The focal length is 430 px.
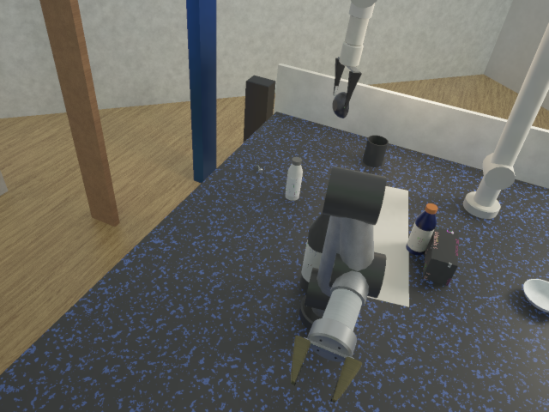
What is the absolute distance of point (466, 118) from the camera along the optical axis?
155.8 cm

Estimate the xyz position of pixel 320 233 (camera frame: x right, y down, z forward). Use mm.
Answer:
(104, 61, 979)

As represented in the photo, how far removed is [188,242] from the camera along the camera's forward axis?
1207mm

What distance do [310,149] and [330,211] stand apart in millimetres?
900

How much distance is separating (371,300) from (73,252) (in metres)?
1.851

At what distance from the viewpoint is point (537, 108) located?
3.885 ft

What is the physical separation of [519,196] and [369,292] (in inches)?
38.14

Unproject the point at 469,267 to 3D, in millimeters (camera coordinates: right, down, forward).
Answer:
(552, 173, 1223)

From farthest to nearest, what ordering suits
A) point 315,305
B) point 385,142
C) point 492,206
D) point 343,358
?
1. point 385,142
2. point 492,206
3. point 315,305
4. point 343,358

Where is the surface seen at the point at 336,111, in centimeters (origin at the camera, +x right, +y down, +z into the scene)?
(19.6, -29.9, 136.5)

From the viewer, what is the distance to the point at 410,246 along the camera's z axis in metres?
1.239

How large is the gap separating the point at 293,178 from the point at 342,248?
1.774ft

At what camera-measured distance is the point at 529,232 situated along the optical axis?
53.89 inches

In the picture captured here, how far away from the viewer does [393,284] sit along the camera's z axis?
1.148 meters

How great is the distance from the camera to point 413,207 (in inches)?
55.90

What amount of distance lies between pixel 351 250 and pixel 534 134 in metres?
1.064

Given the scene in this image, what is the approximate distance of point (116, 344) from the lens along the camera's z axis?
0.945 metres

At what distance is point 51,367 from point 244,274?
1.571ft

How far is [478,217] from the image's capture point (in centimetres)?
140.5

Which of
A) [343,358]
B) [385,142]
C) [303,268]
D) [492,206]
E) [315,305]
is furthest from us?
[385,142]

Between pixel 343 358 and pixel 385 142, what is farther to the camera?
pixel 385 142

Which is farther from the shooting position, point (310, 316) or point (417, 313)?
point (417, 313)
